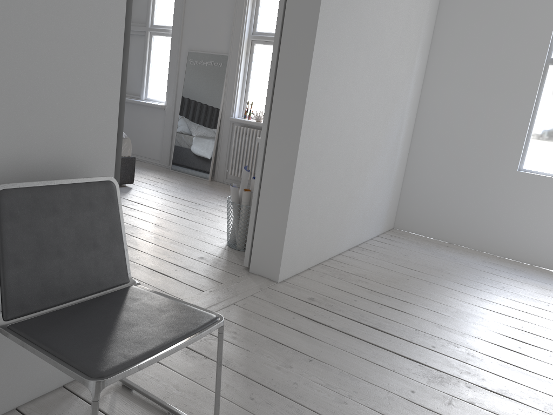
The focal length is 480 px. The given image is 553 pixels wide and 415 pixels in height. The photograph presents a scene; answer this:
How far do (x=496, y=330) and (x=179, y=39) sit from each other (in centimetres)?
507

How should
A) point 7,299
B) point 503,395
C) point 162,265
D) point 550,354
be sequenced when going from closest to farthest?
1. point 7,299
2. point 503,395
3. point 550,354
4. point 162,265

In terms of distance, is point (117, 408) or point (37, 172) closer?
point (37, 172)

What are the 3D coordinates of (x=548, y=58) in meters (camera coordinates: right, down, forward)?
(2.35, -1.27, 4.12)

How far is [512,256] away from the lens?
14.4 feet

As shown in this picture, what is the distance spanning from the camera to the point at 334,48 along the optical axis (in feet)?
9.57

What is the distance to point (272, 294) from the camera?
283 cm

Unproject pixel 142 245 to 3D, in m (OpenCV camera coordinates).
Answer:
(-0.93, 0.28, 3.33)

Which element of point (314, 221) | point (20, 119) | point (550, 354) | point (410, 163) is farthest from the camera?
point (410, 163)

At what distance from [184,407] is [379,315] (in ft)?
4.54

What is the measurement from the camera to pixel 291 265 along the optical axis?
3120 mm

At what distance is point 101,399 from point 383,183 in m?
3.20

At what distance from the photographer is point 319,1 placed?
2.66 metres

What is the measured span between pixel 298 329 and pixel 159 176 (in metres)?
3.83

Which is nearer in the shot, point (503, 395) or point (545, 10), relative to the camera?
point (503, 395)

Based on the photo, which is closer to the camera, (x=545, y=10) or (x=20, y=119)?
(x=20, y=119)

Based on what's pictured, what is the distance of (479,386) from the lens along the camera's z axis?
2157 mm

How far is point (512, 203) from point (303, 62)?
2.66m

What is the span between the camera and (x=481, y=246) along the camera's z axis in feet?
14.8

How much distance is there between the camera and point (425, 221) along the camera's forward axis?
4765mm

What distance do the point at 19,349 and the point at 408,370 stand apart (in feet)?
5.28

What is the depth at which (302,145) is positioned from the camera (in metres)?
2.86

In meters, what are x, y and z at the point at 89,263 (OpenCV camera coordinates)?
(-0.58, 0.18, 1.49)
